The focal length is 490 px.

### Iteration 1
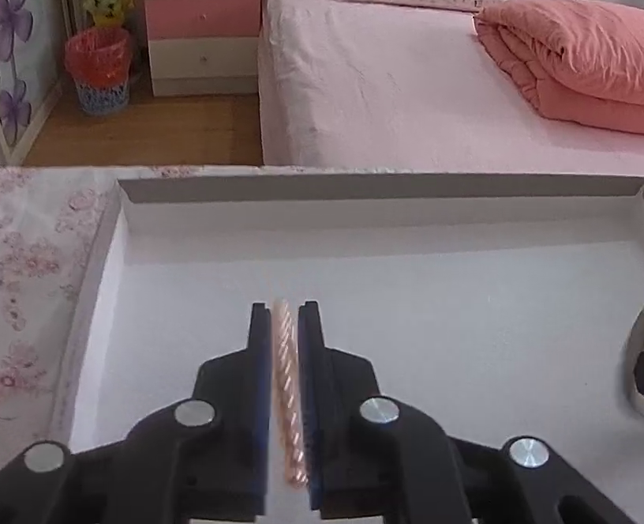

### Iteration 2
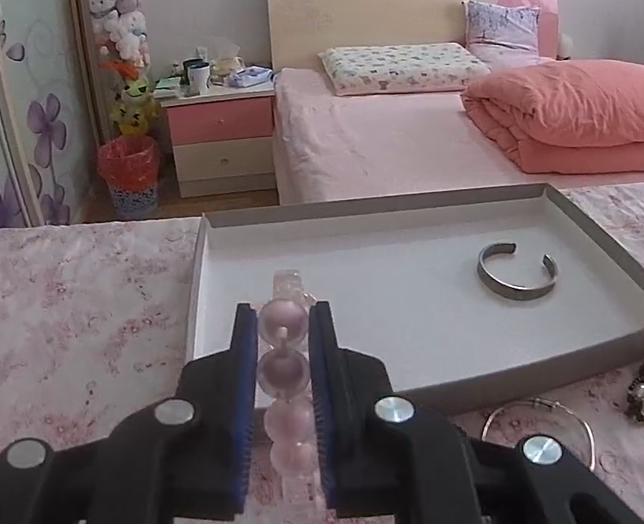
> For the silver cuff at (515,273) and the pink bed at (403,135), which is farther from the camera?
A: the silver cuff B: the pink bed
B: the pink bed
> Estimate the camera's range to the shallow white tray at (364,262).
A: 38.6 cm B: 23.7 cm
A: 38.6 cm
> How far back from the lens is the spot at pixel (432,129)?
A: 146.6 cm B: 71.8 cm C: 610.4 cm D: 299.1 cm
A: 146.6 cm
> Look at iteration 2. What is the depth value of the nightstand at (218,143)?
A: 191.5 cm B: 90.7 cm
A: 191.5 cm
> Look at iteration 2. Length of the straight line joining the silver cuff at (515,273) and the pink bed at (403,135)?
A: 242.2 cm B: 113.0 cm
B: 113.0 cm
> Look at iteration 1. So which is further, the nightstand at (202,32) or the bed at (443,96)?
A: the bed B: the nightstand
B: the nightstand
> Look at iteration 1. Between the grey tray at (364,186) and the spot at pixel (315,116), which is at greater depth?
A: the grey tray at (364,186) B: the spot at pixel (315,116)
B: the spot at pixel (315,116)
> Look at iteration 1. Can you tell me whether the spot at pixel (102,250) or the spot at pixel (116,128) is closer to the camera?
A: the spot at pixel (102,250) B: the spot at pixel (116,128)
A: the spot at pixel (102,250)
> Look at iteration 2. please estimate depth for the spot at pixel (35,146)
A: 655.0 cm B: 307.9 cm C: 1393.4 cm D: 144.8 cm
D: 144.8 cm
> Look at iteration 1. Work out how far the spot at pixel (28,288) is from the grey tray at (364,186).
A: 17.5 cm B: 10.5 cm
A: 17.5 cm
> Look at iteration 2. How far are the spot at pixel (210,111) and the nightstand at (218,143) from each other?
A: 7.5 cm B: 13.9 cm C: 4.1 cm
B: 13.9 cm
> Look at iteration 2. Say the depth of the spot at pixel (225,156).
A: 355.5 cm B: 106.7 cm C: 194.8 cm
C: 194.8 cm
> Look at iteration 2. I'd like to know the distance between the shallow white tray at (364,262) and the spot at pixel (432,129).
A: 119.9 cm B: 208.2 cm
A: 119.9 cm
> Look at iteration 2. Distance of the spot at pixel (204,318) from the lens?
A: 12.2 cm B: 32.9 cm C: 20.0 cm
B: 32.9 cm
